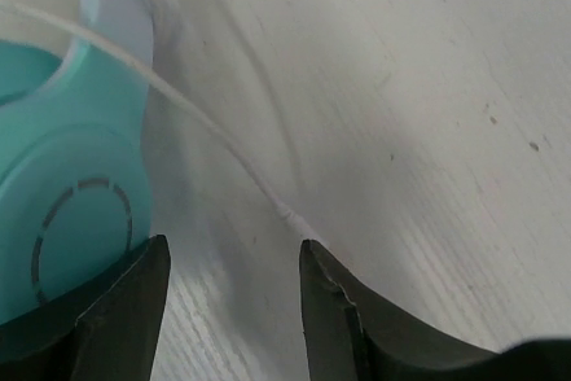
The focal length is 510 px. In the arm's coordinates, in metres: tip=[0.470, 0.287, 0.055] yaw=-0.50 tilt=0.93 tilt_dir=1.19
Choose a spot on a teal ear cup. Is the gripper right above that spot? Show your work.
Teal ear cup: pixel (8, 227)
Where the gripper would land: (250, 245)
Offset right in the picture ~ -0.035 m
Offset up in the picture ~ 0.008 m
Picture right, in the arm's axes = (cos(yaw), sin(yaw)) = (cos(-0.50), sin(-0.50)) = (0.878, -0.479)
Picture up, in the arm's axes = (-sin(yaw), cos(yaw)) = (0.479, 0.878)
Move = offset right * picture right + offset up * picture up = -0.035 * (0.878, -0.479) + 0.008 * (0.479, 0.878) = (-0.027, 0.024) m
New position = tip + move = (0.470, 0.287) + (-0.027, 0.024) = (0.443, 0.311) m
Distance to move = sqrt((-0.027)**2 + 0.024**2) = 0.036 m
Lined up (within 0.02 m)? 0.036 >= 0.02, so no
